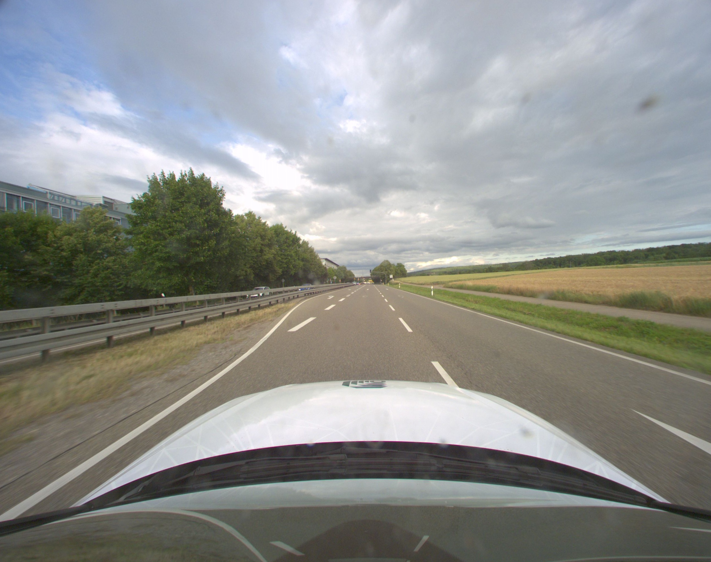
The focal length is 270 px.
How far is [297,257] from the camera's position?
57.6 meters

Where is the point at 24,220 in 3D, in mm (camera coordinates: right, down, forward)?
(-33242, -5740, 26344)

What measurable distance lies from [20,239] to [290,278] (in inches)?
1533

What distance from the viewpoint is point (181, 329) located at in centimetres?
902

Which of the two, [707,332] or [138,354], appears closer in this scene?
[138,354]

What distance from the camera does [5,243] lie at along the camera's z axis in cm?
2391

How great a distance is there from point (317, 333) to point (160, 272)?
26.4 m

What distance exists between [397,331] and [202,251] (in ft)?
77.3

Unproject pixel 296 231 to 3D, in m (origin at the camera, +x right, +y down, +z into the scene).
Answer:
(-13.88, -10.25, 57.30)

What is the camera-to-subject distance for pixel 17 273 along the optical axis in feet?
81.2

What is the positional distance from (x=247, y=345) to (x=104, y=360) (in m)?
2.63

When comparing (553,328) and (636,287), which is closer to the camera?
(553,328)

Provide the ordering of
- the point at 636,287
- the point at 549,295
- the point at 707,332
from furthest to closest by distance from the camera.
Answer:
the point at 549,295 > the point at 636,287 > the point at 707,332

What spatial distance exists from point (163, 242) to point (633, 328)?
31.0 m

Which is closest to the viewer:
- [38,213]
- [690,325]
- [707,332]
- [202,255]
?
[707,332]

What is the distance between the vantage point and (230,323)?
32.7 ft

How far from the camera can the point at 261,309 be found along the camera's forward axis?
15.6 meters

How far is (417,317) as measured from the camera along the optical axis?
35.4 ft

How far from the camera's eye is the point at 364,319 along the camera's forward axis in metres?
10.6

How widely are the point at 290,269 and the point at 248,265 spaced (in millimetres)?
14334

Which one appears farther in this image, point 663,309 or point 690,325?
point 663,309

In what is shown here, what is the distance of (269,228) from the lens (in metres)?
51.8

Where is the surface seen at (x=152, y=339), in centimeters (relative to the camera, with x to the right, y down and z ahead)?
(-594, 169, 760)
